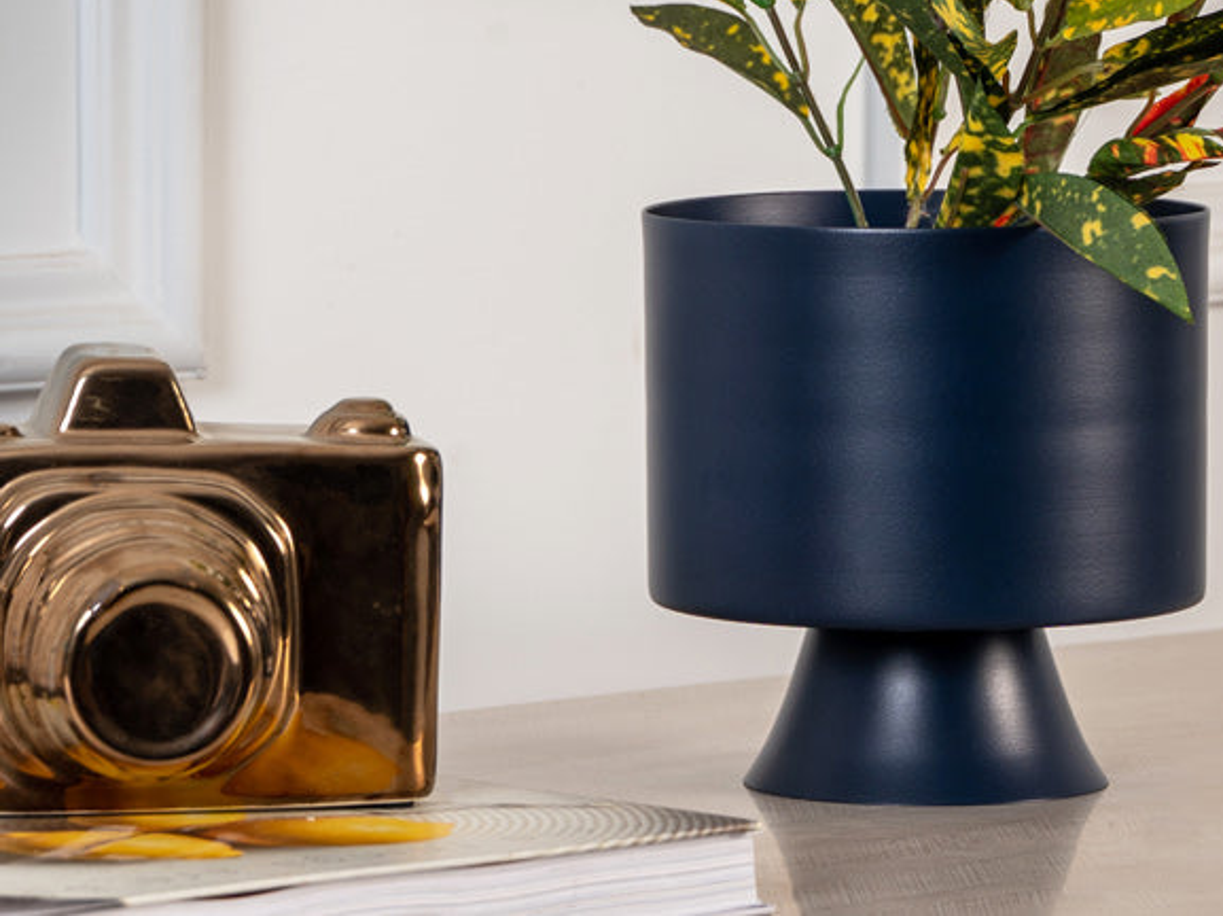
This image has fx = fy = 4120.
Of the camera lens at column 157, row 675 and the planter rim, the one sitting further away is the planter rim.
The surface at column 79, row 266 has a depth from the camera of 1.34 m.
In terms of distance to the camera, between the navy blue planter and the surface at column 465, row 34 the larger belongs to the surface at column 465, row 34.
